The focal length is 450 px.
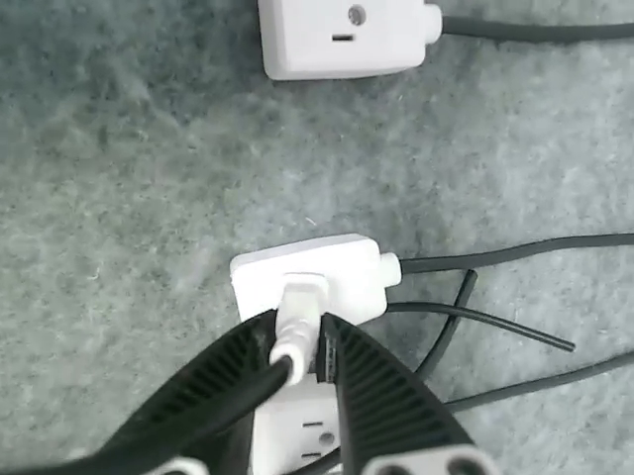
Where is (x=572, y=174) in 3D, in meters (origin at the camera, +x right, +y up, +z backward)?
(0.101, 0.026, -0.184)

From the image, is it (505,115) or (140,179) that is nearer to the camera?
(140,179)

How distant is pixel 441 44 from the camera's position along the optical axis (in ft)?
0.52

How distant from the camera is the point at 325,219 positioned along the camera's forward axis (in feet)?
0.52

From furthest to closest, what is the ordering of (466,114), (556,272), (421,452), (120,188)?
(556,272) > (466,114) > (120,188) > (421,452)

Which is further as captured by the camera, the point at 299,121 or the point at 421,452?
the point at 299,121

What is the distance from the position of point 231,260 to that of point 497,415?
0.14m

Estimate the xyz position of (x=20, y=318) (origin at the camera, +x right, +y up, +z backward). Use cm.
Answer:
(-9.5, -2.5, -13.8)

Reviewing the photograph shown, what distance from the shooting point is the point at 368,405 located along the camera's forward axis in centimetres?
9.0

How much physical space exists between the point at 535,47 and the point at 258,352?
150 mm

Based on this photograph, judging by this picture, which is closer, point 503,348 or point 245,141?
point 245,141

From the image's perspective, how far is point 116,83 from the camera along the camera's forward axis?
0.13m

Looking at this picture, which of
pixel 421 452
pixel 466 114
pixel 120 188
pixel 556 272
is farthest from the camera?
pixel 556 272

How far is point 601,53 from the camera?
6.97 inches

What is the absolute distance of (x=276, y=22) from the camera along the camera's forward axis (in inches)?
4.91

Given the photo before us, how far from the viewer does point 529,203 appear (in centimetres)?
18.1

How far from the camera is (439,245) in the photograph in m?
0.17

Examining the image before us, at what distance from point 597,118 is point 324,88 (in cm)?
11.6

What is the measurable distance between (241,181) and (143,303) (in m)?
0.05

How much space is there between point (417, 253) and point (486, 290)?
37 millimetres

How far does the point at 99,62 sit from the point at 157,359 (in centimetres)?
9.5

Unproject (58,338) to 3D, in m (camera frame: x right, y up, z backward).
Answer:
(-0.085, -0.032, -0.142)

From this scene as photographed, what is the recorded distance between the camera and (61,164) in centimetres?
13.3
